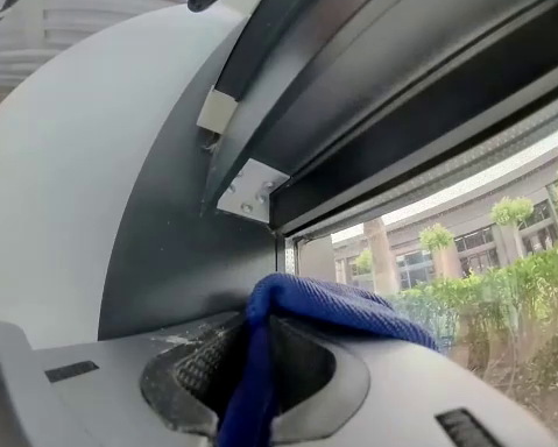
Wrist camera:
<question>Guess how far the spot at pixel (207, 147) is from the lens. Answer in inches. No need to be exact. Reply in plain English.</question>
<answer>In this image, the depth of the spot at pixel (207, 147) is roughly 5in.</answer>
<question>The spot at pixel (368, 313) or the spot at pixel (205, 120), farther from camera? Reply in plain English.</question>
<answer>Seen from the camera, of the spot at pixel (368, 313) and the spot at pixel (205, 120) the further one is the spot at pixel (205, 120).</answer>
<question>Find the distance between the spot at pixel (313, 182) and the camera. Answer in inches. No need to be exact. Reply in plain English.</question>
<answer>The image puts the spot at pixel (313, 182) at a depth of 4in.</answer>
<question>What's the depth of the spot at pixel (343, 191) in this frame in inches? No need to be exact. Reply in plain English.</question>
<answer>The spot at pixel (343, 191) sits 4in from the camera.</answer>
